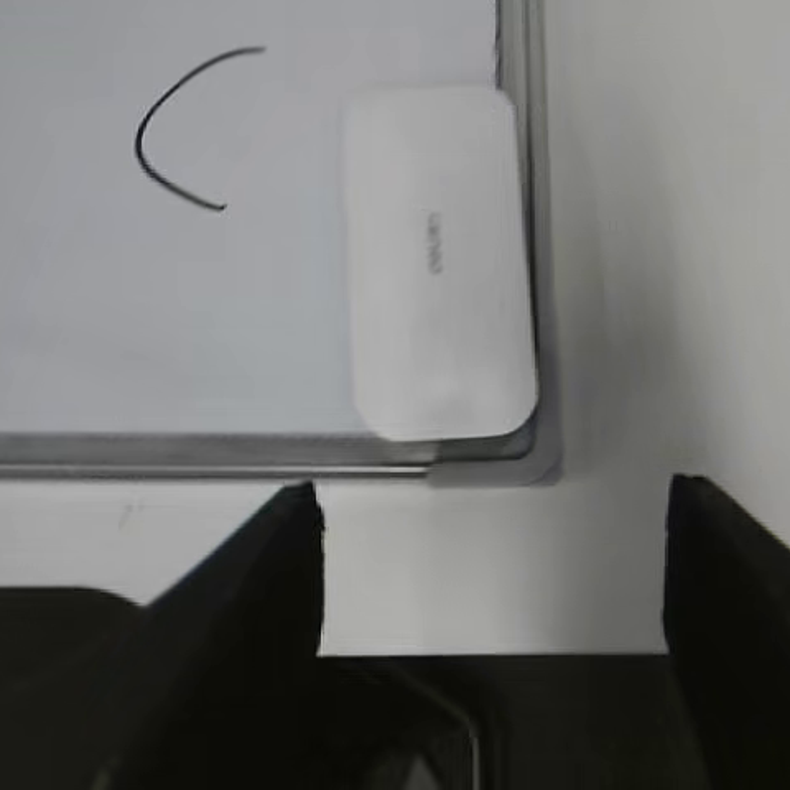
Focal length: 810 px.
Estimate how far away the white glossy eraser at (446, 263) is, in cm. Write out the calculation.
Actual size ≈ 6.2 cm
Edge pixels: (349, 269), (525, 259)
Size in the image = √((525 − 349)² + (269 − 259)²) = 176 px
Depth = focal length × actual size ÷ size in the image = 810 × 6.2 ÷ 176 = 28.5 cm
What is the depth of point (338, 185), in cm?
31.6
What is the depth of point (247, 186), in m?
0.318
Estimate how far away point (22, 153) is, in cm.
32.5
